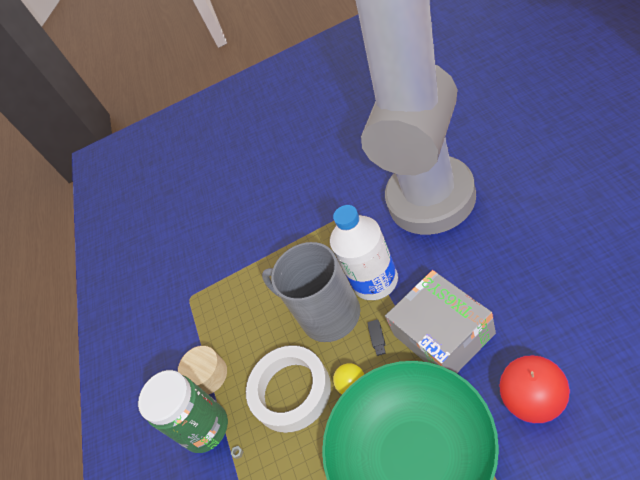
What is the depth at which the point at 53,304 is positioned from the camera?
228.5 cm

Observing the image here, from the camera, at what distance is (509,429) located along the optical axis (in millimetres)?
671

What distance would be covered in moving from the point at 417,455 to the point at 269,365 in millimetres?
224

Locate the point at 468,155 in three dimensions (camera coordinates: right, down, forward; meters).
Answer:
(0.232, -0.132, 0.930)

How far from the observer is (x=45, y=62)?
95.42 inches

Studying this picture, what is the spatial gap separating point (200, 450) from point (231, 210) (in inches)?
16.36

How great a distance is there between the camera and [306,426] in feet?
2.454

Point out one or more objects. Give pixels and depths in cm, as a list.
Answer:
- box (441, 323): 71.2 cm
- bottle (363, 254): 74.6 cm

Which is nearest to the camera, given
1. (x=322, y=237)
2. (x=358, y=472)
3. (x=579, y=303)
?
(x=358, y=472)

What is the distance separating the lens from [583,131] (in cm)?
88.7

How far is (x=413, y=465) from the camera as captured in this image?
676 mm

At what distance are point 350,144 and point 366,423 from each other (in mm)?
498

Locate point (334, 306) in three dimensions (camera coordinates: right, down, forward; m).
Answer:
(0.018, 0.084, 0.755)

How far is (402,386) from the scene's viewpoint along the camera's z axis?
71.7 centimetres

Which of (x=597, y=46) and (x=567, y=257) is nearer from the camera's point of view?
(x=567, y=257)

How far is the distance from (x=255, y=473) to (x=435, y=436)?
0.226m

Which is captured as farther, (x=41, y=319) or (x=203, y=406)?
(x=41, y=319)

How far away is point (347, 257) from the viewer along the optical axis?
75.1 cm
